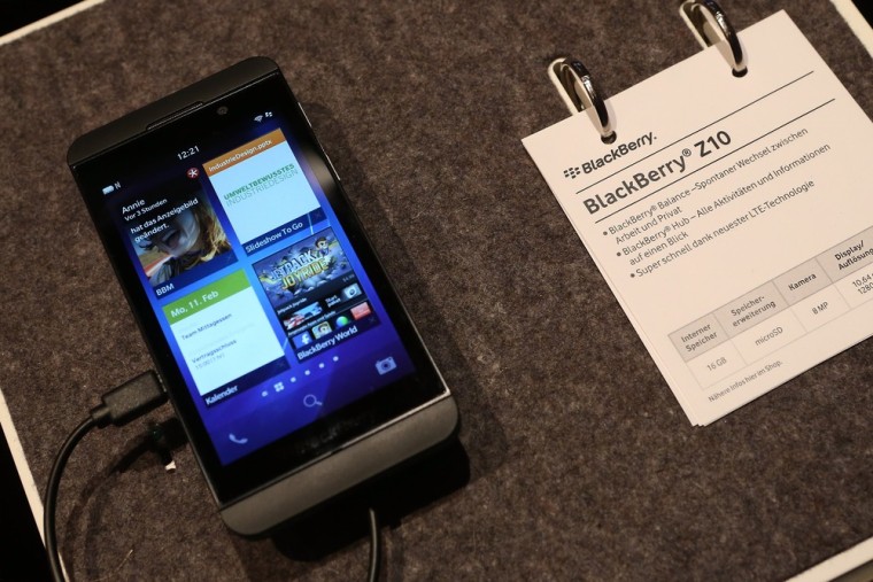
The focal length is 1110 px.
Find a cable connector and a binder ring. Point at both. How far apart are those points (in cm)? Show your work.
Cable connector: pixel (130, 401), depth ≈ 30.2 cm
Binder ring: pixel (584, 94), depth ≈ 32.3 cm
Offset in the image plane ≈ 15.3 cm
Depth offset = 32.3 - 30.2 = 2.1 cm
Distance = √(offset in the image plane² + depth offset²) = √(15.3² + 2.1²) = 15.4 cm
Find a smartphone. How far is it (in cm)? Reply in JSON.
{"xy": [261, 295], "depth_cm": 29.9}
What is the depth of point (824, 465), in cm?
29.8
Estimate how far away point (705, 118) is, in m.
0.32
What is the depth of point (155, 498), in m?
0.31
